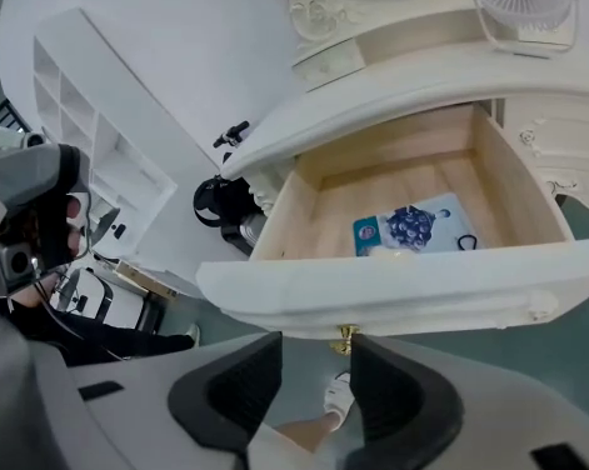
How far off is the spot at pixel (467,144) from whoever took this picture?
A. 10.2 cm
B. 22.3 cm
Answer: B. 22.3 cm
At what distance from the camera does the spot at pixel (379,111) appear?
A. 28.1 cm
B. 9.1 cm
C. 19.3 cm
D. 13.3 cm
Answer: C. 19.3 cm
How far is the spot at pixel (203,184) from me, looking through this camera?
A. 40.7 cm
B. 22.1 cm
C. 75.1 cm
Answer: C. 75.1 cm
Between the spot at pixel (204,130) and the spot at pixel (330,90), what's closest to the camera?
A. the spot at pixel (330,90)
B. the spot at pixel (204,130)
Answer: A. the spot at pixel (330,90)
